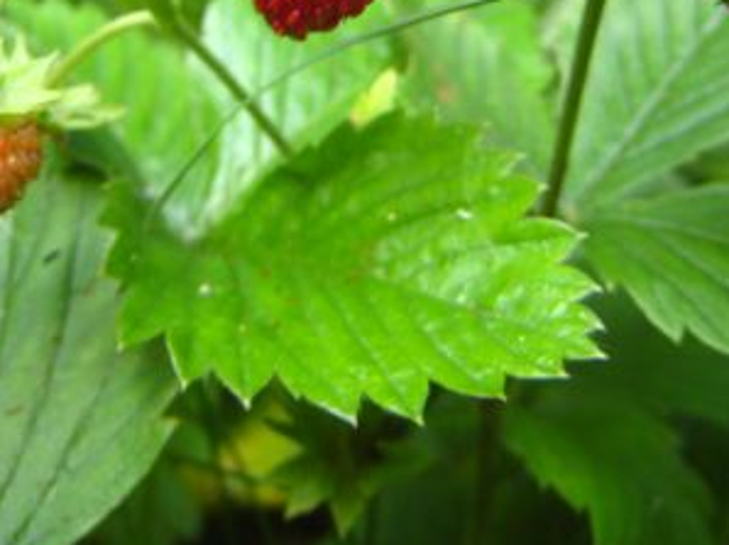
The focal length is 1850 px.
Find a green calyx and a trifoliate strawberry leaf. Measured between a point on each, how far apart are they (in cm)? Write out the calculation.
Green calyx: at (3, 89), depth ≈ 11.9 cm
Trifoliate strawberry leaf: at (365, 277), depth ≈ 12.1 cm
Offset across the image ≈ 2.6 cm
Depth offset = 12.1 - 11.9 = 0.2 cm
Straight-line distance = sqrt(offset across the image^2 + depth offset^2) = sqrt(2.6^2 + 0.2^2) = 2.6 cm
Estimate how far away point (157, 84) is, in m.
0.145
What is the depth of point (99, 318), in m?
0.125
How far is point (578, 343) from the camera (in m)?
0.113
